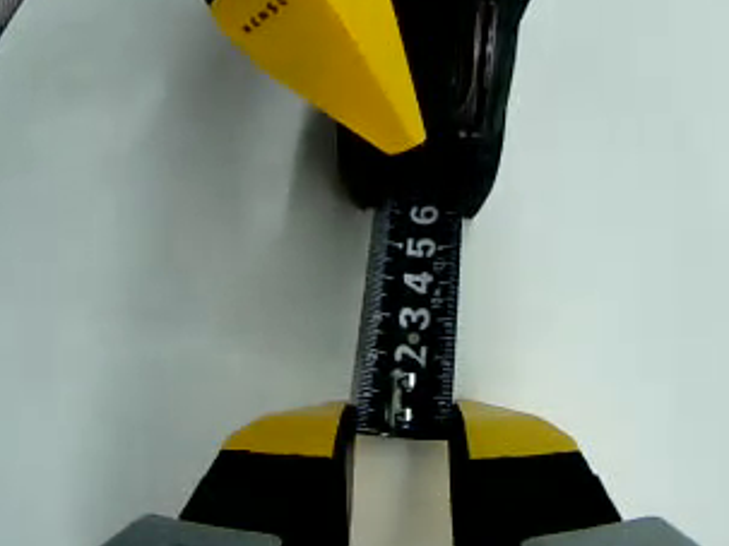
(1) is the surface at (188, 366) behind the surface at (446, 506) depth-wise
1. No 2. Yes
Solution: 2.
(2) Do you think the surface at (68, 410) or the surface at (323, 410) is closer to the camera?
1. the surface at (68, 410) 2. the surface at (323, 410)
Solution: 2.
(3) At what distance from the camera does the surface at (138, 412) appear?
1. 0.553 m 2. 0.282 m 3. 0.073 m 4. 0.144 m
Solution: 4.
